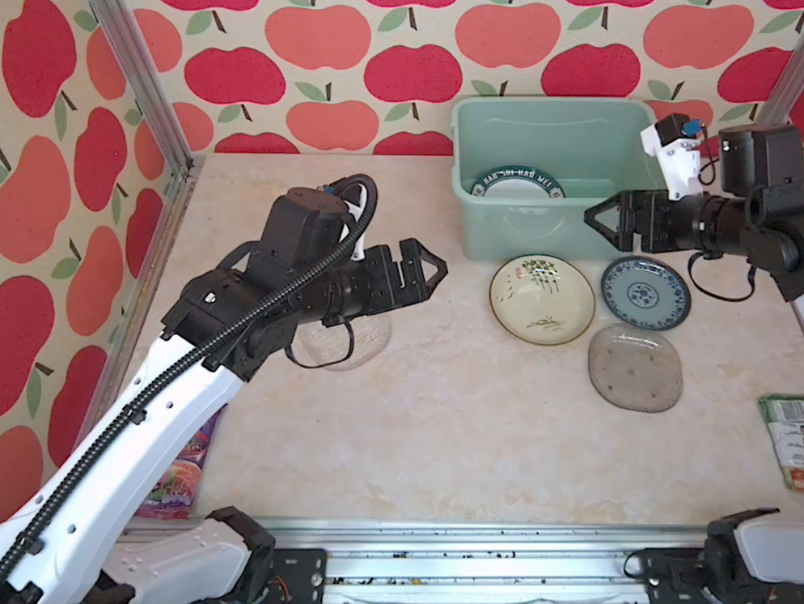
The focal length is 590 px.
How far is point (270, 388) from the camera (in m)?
0.923
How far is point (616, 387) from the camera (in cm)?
92.1
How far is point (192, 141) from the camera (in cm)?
124.1
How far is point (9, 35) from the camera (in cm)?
76.5
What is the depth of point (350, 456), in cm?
86.0
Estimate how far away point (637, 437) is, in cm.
87.9
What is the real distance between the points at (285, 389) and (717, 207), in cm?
67.3
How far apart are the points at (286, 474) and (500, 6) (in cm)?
81.8
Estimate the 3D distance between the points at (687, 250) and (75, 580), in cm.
59.5
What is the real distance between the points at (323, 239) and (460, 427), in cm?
49.4
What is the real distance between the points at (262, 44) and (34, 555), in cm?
86.7
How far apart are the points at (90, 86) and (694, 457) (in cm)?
109.9
